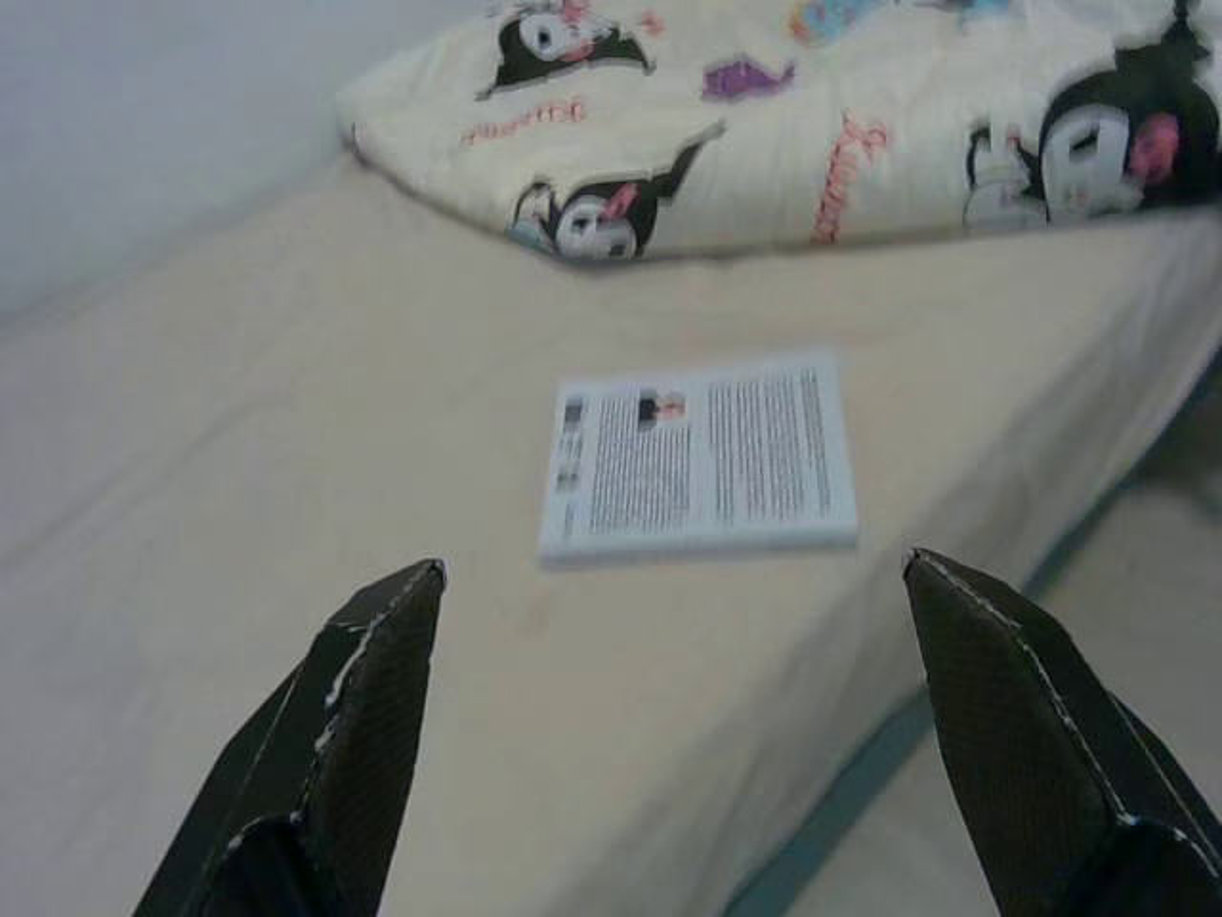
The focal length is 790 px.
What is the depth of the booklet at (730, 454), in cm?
52.8
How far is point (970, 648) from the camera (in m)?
0.093
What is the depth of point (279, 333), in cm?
76.9
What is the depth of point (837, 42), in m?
0.874
